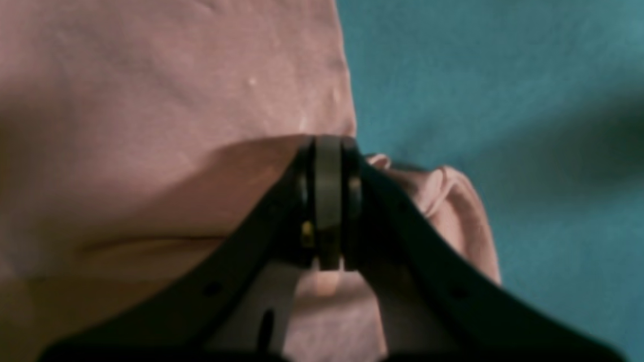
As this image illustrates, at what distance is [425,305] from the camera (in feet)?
0.19

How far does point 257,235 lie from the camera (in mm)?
74

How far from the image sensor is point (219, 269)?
0.210ft

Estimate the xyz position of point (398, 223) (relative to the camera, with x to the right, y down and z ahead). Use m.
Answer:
(0.019, 0.010, 0.075)

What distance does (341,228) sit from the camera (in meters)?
0.09

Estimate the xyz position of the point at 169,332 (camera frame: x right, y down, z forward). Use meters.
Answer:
(-0.024, 0.024, 0.050)

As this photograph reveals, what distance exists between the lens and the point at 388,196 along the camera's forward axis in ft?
0.28

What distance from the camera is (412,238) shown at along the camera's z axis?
70mm

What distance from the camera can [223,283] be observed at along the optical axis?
0.199 ft

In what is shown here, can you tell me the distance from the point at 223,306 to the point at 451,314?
0.04 metres

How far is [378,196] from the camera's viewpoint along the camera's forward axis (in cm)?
8.4

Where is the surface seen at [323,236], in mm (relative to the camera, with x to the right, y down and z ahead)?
(1, 17, 93)

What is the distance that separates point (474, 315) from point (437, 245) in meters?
0.02

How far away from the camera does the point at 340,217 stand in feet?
0.30
